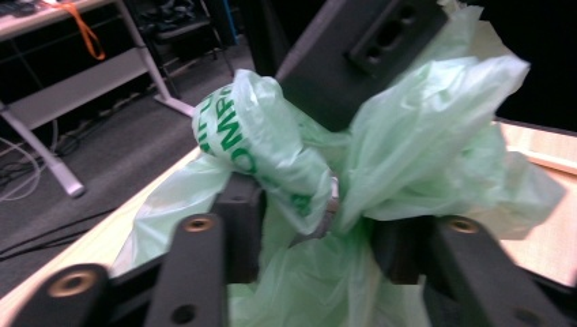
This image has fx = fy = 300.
(1) Is the spot at x=207, y=34 less than 4 m out from the lens?
Solution: yes
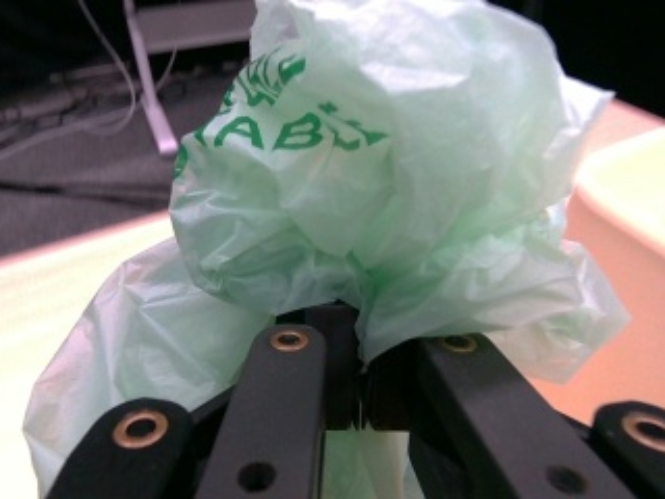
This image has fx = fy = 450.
(2) Is the spot at x=335, y=321 less than 0.04 m out from the lens?
Solution: no
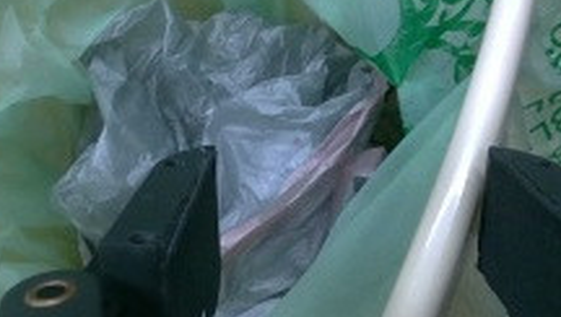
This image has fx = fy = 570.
(3) Is the spot at x=68, y=297 less than 0.032 m out from the lens?
Solution: no
